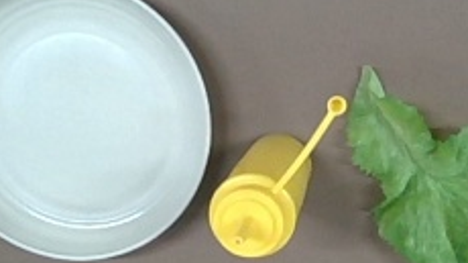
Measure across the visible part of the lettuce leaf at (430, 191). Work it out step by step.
Actual size ≈ 9.2 cm
Opposite edges: (403, 254), (456, 133)
Size in the image = √((456 − 403)² + (254 − 133)²) = 132 px
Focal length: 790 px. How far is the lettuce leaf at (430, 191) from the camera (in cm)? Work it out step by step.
Depth = focal length × actual size / size in the image = 790 × 9.2 / 132 = 55.1 cm
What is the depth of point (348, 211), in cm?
57.0
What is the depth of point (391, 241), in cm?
55.0
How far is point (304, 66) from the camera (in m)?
0.55
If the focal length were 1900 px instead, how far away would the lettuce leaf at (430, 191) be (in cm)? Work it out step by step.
Depth = focal length × actual size / size in the image = 1900 × 9.2 / 132 = 132.4 cm
